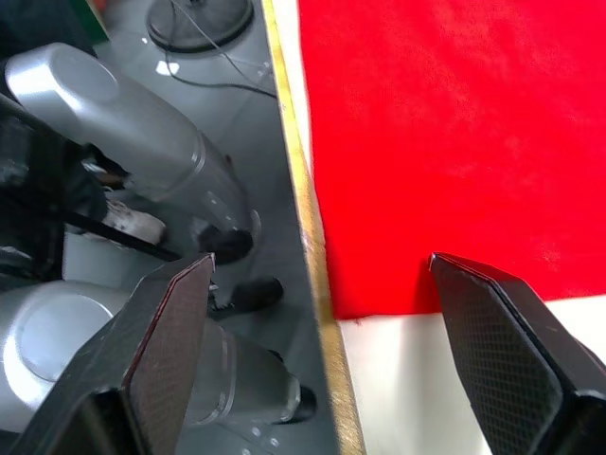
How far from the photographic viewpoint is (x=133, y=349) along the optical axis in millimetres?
60

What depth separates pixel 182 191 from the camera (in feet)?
1.511

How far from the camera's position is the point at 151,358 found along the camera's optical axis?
0.064 meters

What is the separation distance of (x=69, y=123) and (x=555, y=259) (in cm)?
37.7

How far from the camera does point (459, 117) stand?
13.0 centimetres

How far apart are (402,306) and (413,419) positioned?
0.094 feet

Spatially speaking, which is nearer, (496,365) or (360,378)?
(496,365)

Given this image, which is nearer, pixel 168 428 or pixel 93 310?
pixel 168 428

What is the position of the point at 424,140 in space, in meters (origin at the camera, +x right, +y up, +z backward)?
(0.041, 0.028, -0.126)

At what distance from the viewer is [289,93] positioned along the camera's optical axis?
0.150m

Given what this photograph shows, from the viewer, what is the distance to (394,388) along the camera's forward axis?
98 millimetres

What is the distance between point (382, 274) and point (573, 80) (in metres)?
0.104

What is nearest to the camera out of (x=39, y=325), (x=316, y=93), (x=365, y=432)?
(x=365, y=432)

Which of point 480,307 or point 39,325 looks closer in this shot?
point 480,307

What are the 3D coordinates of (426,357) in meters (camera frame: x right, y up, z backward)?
(0.033, -0.036, -0.100)

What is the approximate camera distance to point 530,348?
0.201ft

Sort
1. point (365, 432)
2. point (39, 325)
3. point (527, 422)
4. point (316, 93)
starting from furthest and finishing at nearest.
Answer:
point (39, 325), point (316, 93), point (365, 432), point (527, 422)

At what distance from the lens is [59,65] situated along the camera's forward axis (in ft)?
1.039

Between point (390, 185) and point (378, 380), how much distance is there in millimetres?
59

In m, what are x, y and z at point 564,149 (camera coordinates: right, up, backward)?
(0.086, 0.025, -0.121)

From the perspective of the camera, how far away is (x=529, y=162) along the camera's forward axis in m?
0.119

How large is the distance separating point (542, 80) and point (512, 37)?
2.4 cm

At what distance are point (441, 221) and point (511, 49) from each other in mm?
83
